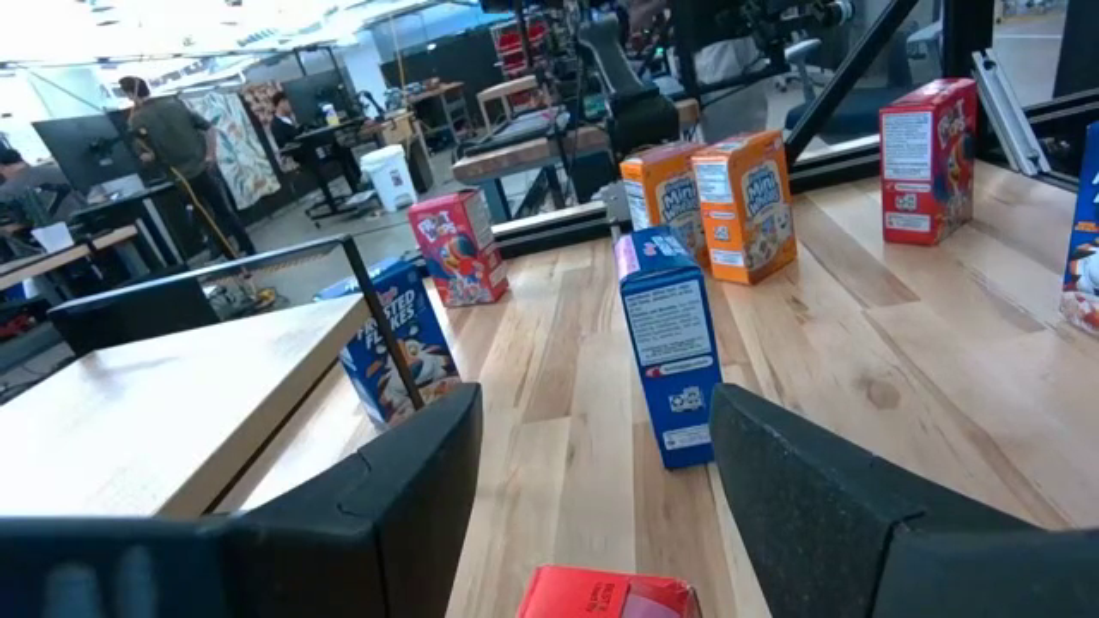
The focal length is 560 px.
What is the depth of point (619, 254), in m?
0.31
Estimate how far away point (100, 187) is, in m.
3.40
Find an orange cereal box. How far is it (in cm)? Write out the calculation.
Pixel: (742, 177)
Edges: (735, 136), (758, 278)
Apparent size = sqrt((758 - 735)^2 + (278 - 136)^2) = 144 px
True size: about 12.7 cm
Depth = focal length * true size / apparent size = 560 * 12.7 / 144 = 49.4 cm
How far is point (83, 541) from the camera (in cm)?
3.5
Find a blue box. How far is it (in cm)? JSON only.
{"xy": [661, 284], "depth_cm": 27.4}
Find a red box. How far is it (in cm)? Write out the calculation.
Pixel: (929, 121)
Edges: (928, 84), (928, 244)
Apparent size = 244 - 84 = 160 px
True size: about 13.3 cm
Depth = focal length * true size / apparent size = 560 * 13.3 / 160 = 46.5 cm
